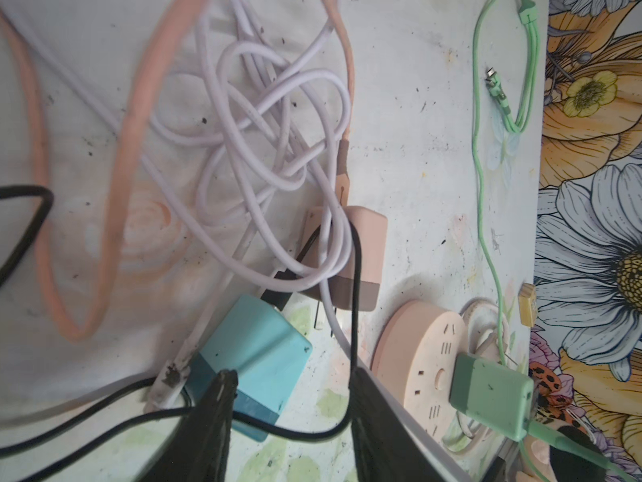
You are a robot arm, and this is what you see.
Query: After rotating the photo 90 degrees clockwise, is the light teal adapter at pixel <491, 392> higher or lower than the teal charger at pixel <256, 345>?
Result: lower
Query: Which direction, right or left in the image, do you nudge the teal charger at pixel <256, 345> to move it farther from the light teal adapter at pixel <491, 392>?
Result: left
